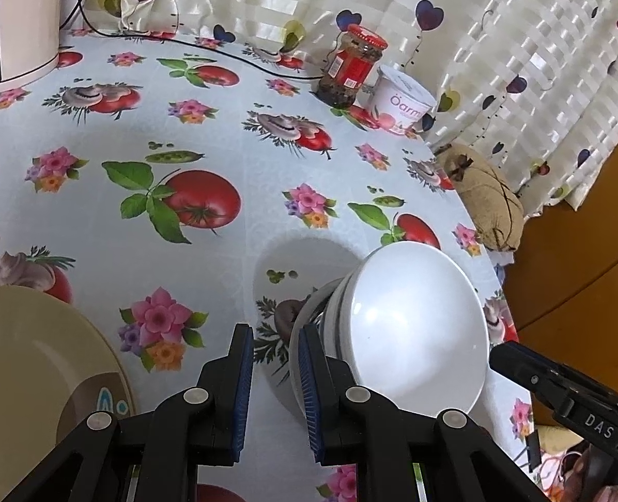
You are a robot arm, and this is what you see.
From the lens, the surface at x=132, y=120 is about 0.273 metres away.
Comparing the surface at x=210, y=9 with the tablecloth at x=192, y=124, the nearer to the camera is the tablecloth at x=192, y=124.
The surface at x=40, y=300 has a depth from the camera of 0.126 metres.
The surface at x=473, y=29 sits 0.402 metres from the camera.
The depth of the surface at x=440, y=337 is 0.192 metres.
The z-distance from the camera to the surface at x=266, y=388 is 0.192 metres.
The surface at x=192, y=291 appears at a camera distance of 0.207 metres.
